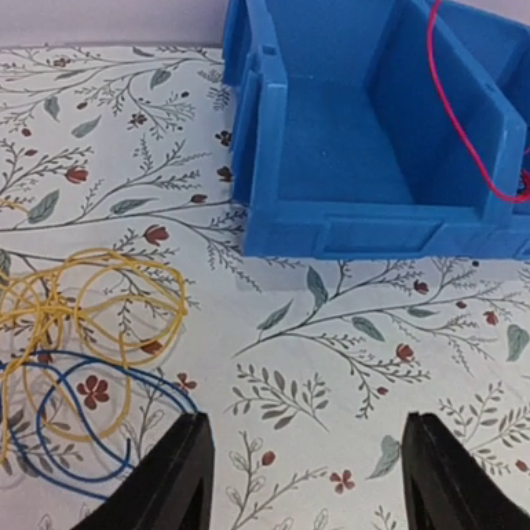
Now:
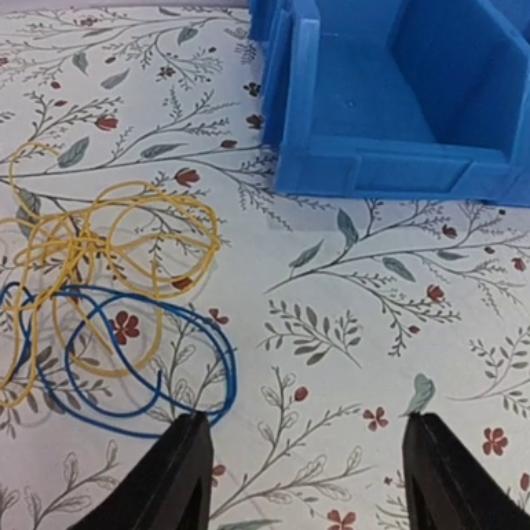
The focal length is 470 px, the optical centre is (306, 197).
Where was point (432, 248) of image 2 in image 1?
[403, 305]
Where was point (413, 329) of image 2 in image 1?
[381, 390]
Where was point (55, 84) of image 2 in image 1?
[26, 131]
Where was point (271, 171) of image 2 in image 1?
[241, 228]
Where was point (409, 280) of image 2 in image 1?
[378, 339]
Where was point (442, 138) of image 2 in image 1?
[416, 189]
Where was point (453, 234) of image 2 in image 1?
[424, 290]
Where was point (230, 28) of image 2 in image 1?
[204, 70]
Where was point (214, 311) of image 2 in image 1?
[182, 376]
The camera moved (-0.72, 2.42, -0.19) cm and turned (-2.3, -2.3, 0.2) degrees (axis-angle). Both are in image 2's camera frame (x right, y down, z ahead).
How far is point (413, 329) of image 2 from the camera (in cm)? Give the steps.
Same point in image 1: (381, 390)
Lens distortion: too large to triangulate
Depth by eye ≈ 24.7 cm
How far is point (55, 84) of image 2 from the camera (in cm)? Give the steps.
Same point in image 1: (26, 131)
Lens distortion: too large to triangulate
Depth by eye ≈ 30.9 cm
